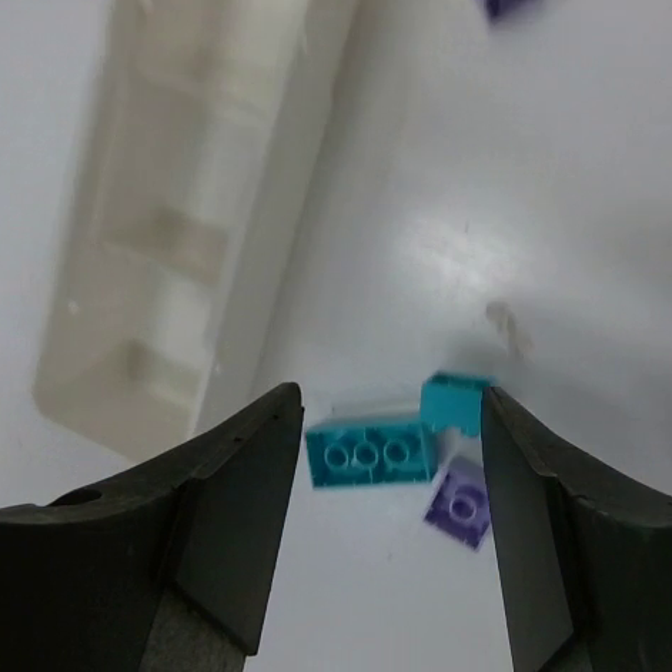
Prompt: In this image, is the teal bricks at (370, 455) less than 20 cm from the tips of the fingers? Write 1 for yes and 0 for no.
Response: 1

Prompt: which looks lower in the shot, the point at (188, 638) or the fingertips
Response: the point at (188, 638)

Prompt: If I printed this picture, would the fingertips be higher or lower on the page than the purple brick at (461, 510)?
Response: higher

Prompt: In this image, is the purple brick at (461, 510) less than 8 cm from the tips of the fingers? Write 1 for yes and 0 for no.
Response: 0

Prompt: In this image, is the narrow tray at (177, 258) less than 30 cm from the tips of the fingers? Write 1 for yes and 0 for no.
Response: 1

